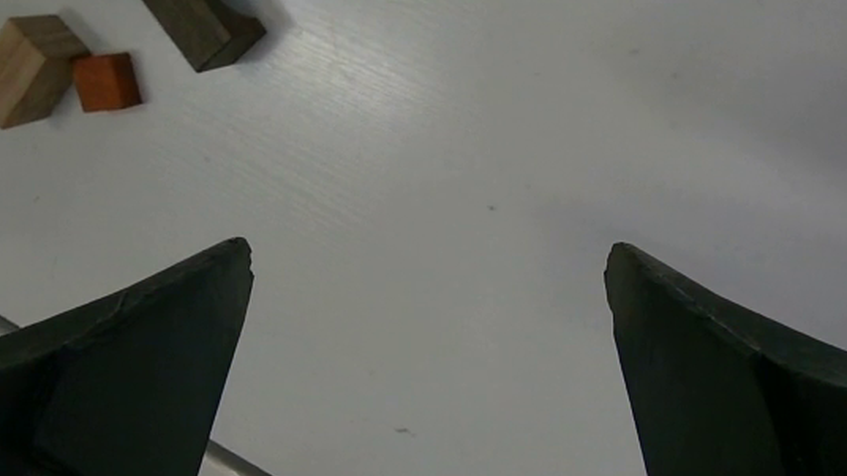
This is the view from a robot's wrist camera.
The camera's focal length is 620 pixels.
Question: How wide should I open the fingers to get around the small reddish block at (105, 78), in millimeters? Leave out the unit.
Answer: 33

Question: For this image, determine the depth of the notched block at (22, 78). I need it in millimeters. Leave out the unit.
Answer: 328

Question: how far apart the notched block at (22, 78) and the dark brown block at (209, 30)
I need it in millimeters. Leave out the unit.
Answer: 123

